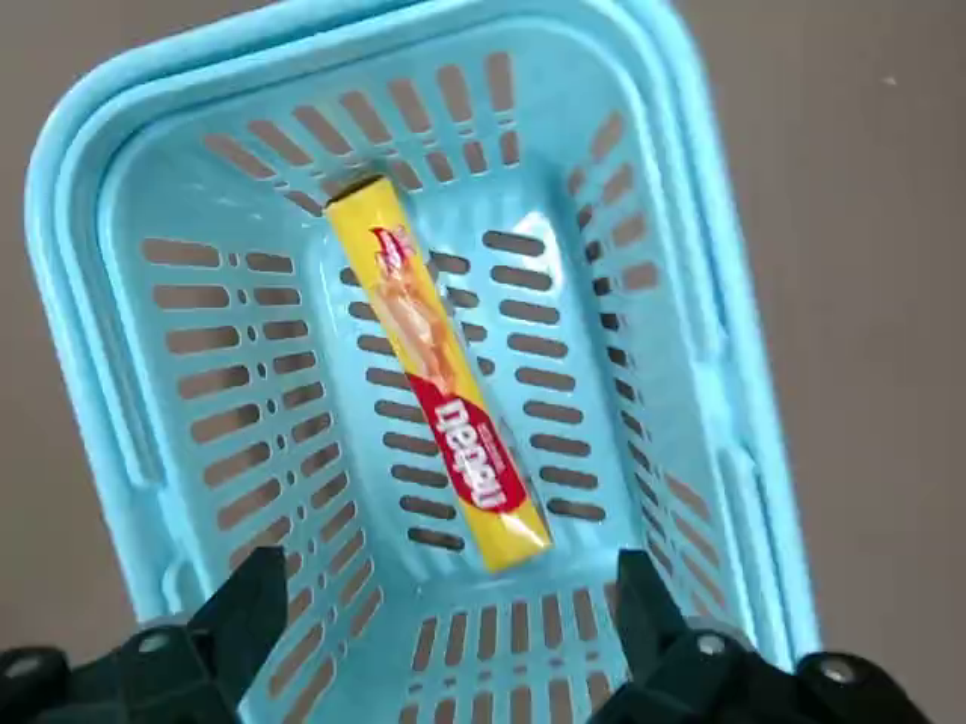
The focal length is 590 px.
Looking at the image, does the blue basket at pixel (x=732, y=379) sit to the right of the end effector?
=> yes
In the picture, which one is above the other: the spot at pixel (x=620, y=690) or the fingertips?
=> the fingertips
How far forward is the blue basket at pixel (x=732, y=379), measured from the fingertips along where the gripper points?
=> approximately 4.8 centimetres
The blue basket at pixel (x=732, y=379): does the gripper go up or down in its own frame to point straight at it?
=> up
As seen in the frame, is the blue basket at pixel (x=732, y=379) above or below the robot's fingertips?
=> above
